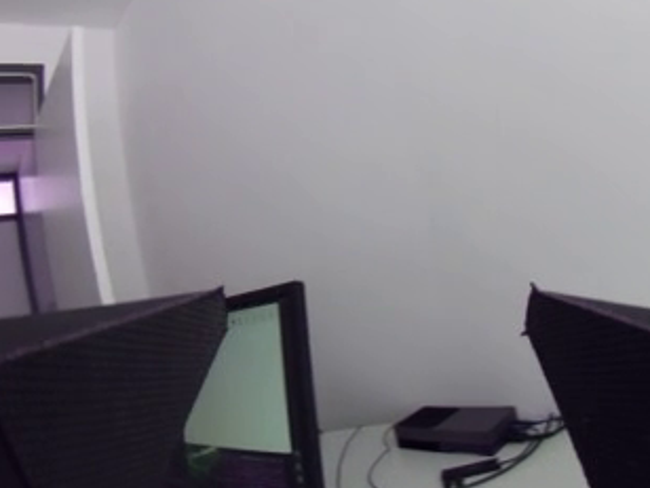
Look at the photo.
What's the as-the-crow-flies distance from the surface at (537, 180) to the surface at (197, 138) in meters? Digits only.
1.26
Estimate depth: the surface at (486, 170). Use meters. Digits only.
0.89
What's the as-the-crow-flies distance from the surface at (486, 170) to the surface at (252, 62) in meters? Digits only.
0.85
distance camera the surface at (165, 15)
Use meters. Digits only.
1.81
